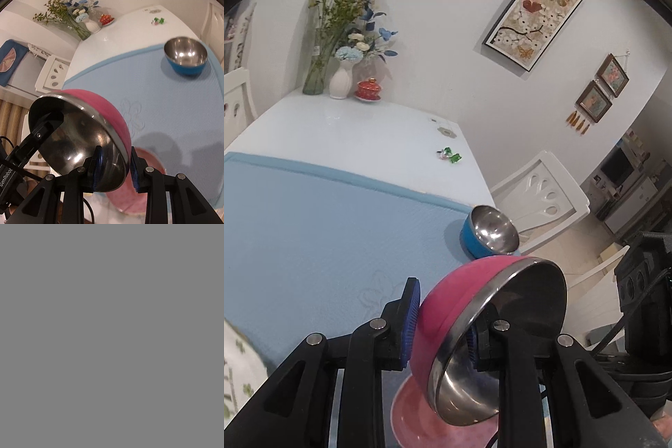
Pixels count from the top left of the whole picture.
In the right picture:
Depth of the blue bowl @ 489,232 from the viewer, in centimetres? Roughly 42.4 centimetres
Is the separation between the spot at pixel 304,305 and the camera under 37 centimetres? Yep
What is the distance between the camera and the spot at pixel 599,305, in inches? Roughly 27.8 inches
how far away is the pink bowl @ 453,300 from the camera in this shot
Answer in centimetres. Roughly 9.2 centimetres
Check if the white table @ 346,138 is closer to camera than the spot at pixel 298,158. Nope
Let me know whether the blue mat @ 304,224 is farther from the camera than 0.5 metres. Nope
